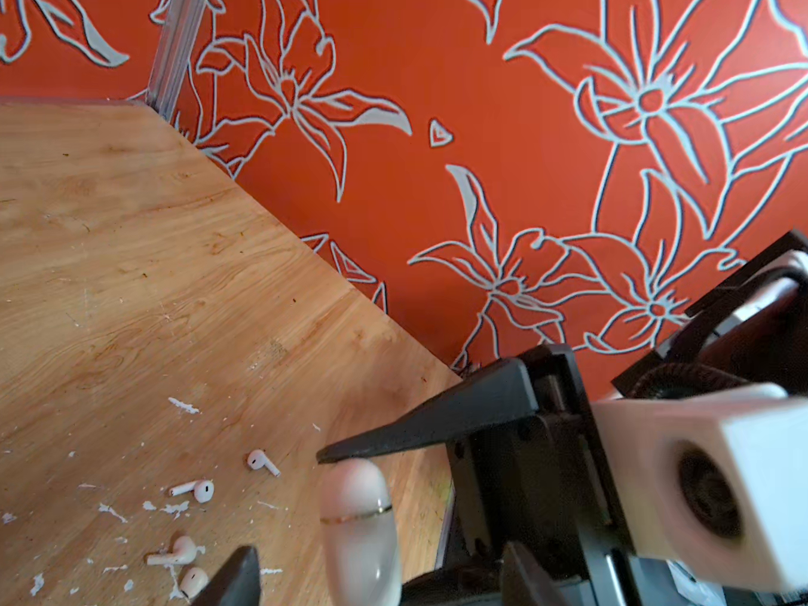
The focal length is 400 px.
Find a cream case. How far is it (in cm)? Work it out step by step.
Position in the image: (360, 549)
Endpoints: (323, 548), (397, 539)
Apparent span = √((397 − 323)² + (548 − 539)²) = 75 px
True span ≈ 2.2 cm
Depth = focal length × true span / apparent span = 400 × 2.2 / 75 = 11.7 cm
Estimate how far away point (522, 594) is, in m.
0.078
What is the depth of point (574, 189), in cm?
60.7
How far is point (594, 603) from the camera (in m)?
0.132
